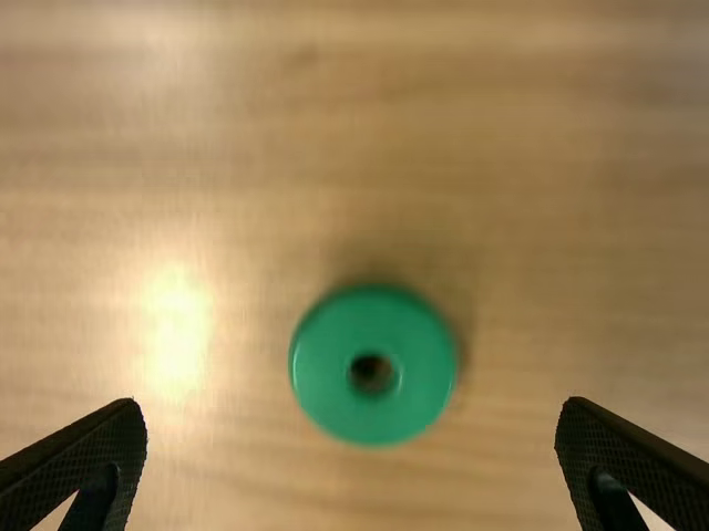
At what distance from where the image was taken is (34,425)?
0.18 m

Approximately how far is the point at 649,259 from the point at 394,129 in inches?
3.94

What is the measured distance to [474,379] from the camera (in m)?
0.16

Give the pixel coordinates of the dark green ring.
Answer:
[327, 364]

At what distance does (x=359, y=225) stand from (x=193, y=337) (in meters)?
0.08

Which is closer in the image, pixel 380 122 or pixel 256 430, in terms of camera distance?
pixel 380 122

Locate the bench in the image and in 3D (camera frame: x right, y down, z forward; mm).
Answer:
(531, 267), at (65, 0, 152)

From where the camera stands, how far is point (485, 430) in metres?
0.16

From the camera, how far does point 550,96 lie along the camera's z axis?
0.14 meters

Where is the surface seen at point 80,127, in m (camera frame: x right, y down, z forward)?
(-0.098, -0.051, 0.155)

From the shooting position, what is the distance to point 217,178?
0.508 ft

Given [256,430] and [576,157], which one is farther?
[256,430]

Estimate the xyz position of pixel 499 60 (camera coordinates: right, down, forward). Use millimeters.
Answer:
(51, -69, 142)

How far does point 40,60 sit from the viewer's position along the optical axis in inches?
6.00

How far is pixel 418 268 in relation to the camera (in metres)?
0.15

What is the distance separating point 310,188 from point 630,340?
128 millimetres

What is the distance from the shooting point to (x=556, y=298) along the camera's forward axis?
0.503 ft

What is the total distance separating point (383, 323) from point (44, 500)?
95 mm
